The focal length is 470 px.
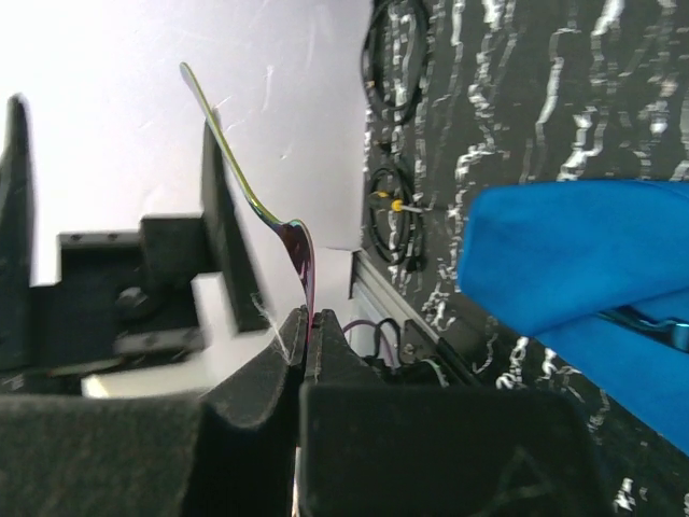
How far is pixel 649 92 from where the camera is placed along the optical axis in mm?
290

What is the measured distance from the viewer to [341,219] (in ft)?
2.479

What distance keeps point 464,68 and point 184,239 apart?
0.326 meters

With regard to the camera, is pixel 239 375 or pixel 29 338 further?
pixel 29 338

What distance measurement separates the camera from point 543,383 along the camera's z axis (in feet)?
1.346

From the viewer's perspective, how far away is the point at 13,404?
0.033m

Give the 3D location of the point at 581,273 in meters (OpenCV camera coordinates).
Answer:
(0.164, 0.010, 0.325)

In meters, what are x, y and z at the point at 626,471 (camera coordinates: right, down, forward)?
(0.205, 0.155, 0.339)

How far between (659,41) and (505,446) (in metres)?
0.337

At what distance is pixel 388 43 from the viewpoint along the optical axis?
59.4 centimetres

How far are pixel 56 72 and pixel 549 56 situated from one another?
20.77 inches

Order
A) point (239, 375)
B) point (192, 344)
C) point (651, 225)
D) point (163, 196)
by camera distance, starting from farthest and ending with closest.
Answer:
point (163, 196) > point (651, 225) > point (192, 344) > point (239, 375)

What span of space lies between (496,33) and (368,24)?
0.868 ft

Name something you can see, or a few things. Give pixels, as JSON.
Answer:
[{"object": "slim iridescent utensil", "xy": [300, 246]}]

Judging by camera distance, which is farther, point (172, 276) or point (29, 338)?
point (172, 276)

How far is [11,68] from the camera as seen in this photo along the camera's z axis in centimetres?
51.8

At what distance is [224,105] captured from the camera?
0.616 metres

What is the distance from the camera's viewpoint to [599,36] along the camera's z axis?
0.317 metres
